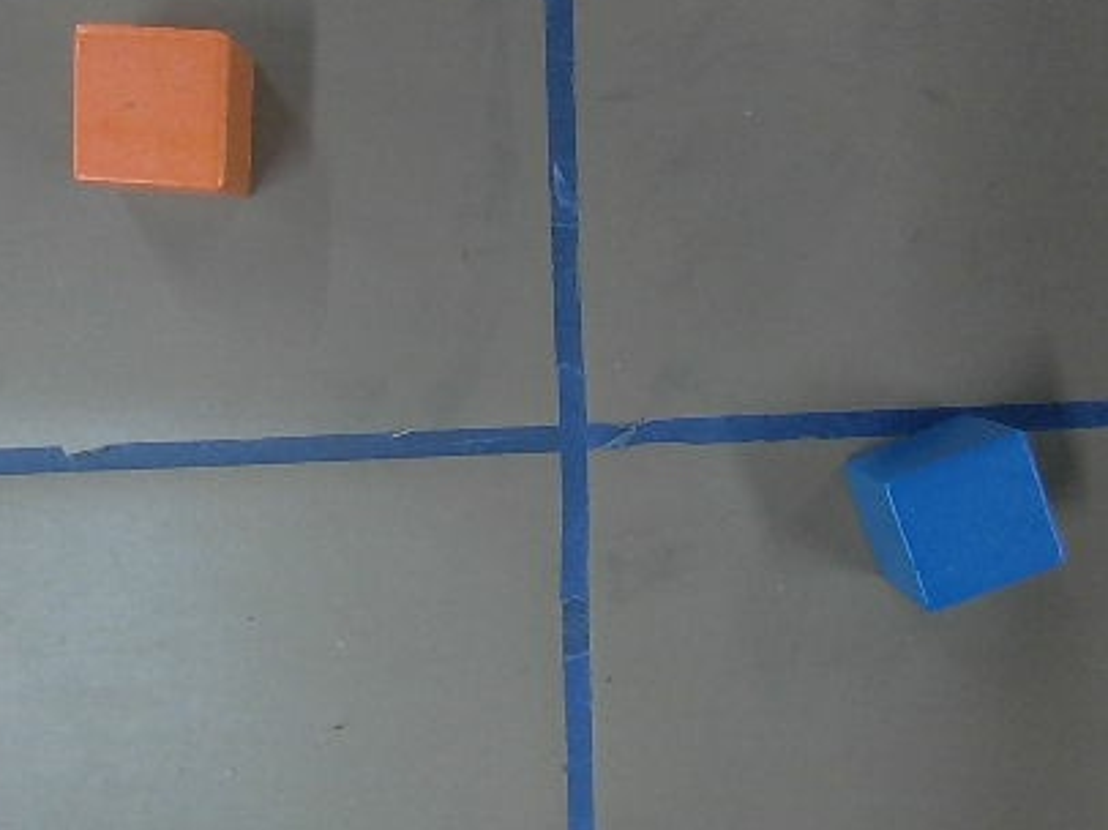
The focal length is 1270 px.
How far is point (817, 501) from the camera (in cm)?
47.0
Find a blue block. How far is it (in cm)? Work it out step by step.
Pixel: (948, 498)
Endpoints: (925, 432), (986, 593)
Size in the image = √((986 − 925)² + (593 − 432)²) = 172 px
Actual size ≈ 6.0 cm
Distance = focal length × actual size / size in the image = 1270 × 6.0 / 172 = 44.3 cm
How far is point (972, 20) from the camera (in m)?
0.436
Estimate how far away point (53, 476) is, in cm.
47.5
